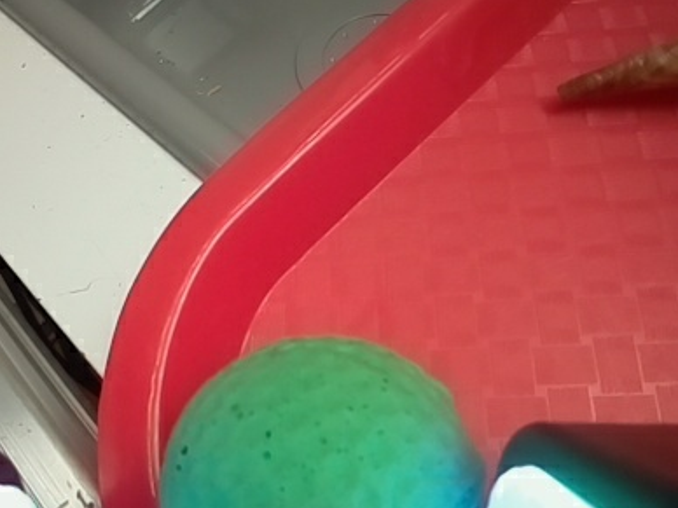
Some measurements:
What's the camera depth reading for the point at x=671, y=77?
Somewhere near 0.113 m.

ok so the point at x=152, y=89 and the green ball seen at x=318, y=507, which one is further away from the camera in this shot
The more distant is the point at x=152, y=89.

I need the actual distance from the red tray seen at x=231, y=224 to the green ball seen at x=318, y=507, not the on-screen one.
Somewhere around 0.054 m.

